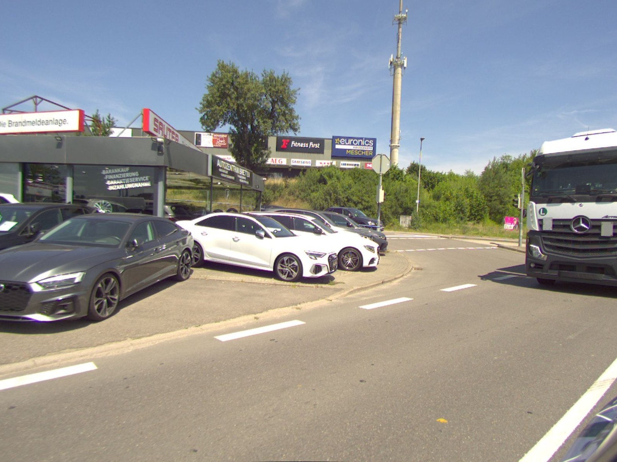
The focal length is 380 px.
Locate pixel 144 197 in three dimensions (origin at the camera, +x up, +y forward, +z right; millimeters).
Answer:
(1868, 21697, -9415)

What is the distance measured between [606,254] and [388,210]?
93.5 feet

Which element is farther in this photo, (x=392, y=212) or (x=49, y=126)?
(x=392, y=212)

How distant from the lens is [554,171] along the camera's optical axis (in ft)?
35.3

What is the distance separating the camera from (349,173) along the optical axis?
141 feet

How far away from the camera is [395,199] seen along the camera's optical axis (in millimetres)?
38840

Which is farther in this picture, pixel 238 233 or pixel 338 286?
pixel 238 233

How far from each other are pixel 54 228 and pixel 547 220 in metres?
10.6

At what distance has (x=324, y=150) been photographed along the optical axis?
59595 mm

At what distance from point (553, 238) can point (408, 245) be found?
11.8 meters

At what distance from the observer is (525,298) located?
8.23 meters

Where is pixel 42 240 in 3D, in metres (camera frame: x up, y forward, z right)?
(-0.15, 5.99, -4.21)

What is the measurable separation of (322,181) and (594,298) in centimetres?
3442

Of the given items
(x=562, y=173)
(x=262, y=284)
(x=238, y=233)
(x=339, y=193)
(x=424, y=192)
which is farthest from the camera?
(x=424, y=192)

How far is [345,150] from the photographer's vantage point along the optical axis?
59580 millimetres

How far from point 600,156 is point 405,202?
30.1m

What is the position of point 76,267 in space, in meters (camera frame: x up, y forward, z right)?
(-0.46, 4.98, -3.06)

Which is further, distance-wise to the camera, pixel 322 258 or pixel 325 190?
pixel 325 190

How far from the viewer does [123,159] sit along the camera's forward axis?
417 inches

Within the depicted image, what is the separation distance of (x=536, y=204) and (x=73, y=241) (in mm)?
10408

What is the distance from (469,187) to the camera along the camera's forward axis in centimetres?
4304

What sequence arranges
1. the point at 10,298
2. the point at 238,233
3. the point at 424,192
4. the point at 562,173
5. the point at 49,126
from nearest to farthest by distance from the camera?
1. the point at 10,298
2. the point at 238,233
3. the point at 562,173
4. the point at 49,126
5. the point at 424,192

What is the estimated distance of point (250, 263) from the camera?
30.0 feet
